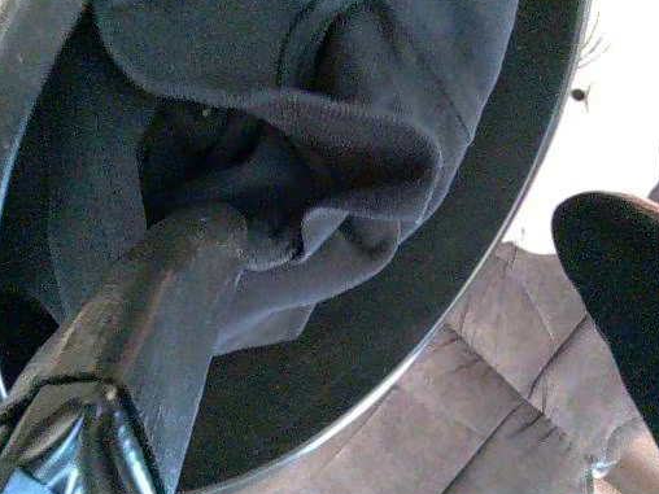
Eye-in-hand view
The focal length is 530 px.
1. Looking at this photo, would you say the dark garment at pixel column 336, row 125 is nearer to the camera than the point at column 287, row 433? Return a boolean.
True
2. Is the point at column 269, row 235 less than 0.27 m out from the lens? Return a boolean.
True
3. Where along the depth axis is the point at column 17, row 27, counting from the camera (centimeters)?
That's 8.1 cm.
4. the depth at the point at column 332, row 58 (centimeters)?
The depth is 12.7 cm.
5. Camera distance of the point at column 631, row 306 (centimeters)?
Approximately 8.5 cm.
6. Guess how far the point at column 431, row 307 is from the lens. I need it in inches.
Approximately 13.9 in.
